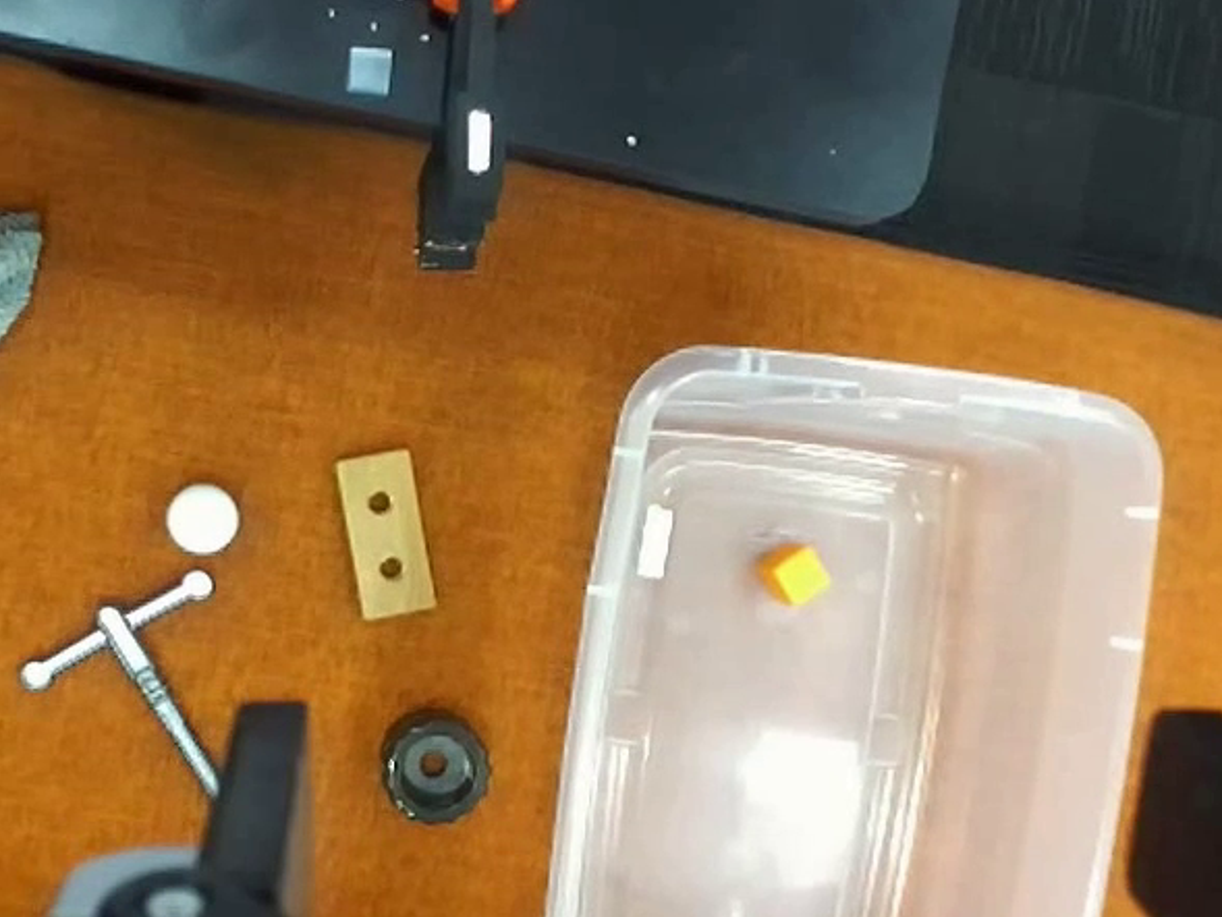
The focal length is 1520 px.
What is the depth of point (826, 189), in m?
0.541
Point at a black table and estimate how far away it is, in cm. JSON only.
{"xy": [285, 21], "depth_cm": 50.4}
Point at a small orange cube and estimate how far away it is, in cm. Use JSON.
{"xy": [791, 575], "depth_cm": 82.3}
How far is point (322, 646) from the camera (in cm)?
82.9
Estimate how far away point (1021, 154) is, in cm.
133.1
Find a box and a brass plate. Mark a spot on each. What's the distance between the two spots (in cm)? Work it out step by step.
Box: at (781, 768), depth ~ 87.0 cm
Brass plate: at (386, 538), depth ~ 81.2 cm
Difference in the image plane ~ 25.8 cm
Depth difference = 87.0 - 81.2 = 5.8 cm
Distance = sqrt(difference in the image plane**2 + depth difference**2) = sqrt(25.8**2 + 5.8**2) = 26.4 cm
